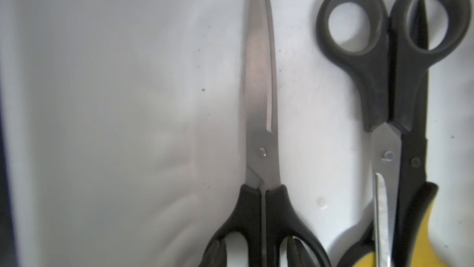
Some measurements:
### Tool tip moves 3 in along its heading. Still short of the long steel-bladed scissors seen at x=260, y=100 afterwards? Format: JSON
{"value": false}

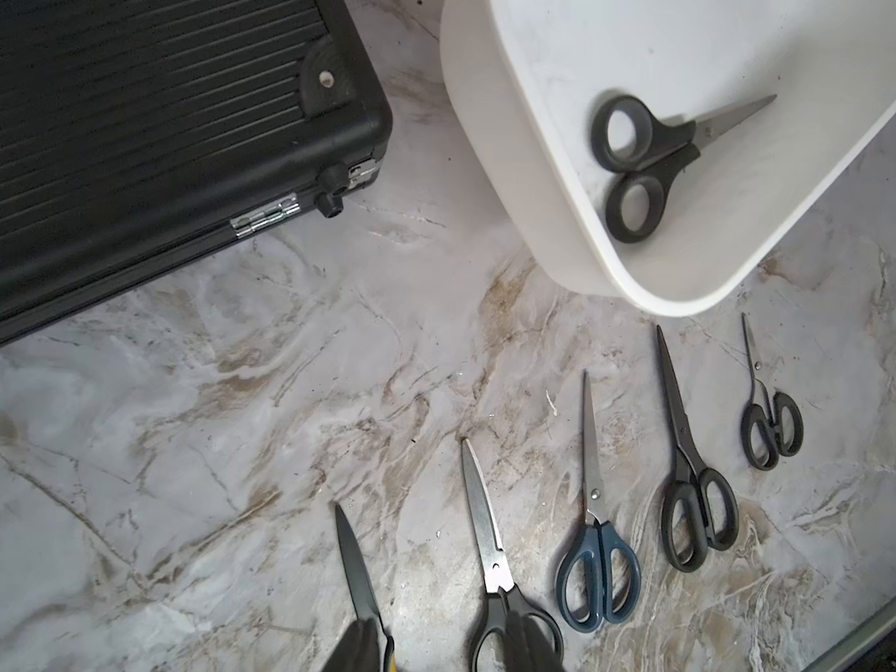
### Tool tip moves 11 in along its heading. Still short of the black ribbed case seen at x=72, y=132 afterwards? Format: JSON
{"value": false}

